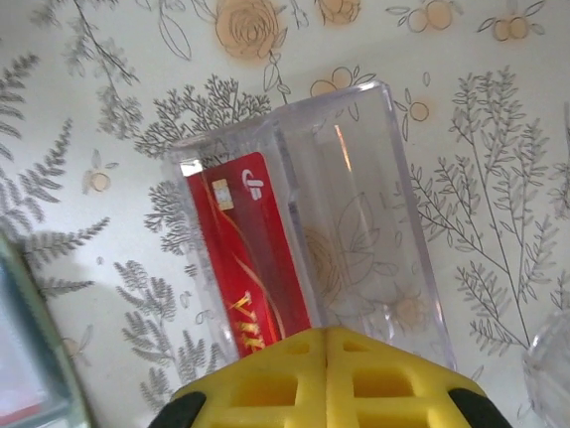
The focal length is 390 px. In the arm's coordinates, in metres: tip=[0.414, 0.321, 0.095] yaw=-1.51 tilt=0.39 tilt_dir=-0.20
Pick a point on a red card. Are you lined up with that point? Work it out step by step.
Red card: at (232, 194)
Going straight down, the gripper lands at: (312, 300)
Gap right in the picture ~ -0.026 m
Gap up in the picture ~ 0.035 m
Picture right, in the arm's axes = (cos(yaw), sin(yaw)) = (cos(-1.51), sin(-1.51)) = (0.061, -0.998)
Picture up, in the arm's axes = (-sin(yaw), cos(yaw)) = (0.998, 0.061)
Move = gap right * picture right + gap up * picture up = -0.026 * (0.061, -0.998) + 0.035 * (0.998, 0.061) = (0.033, 0.028) m
Goal = tip + move = (0.414, 0.321) + (0.033, 0.028) = (0.447, 0.349) m
Distance to move = sqrt(0.033**2 + 0.028**2) = 0.043 m
Lined up (within 0.02 m)? 0.043 >= 0.02, so no
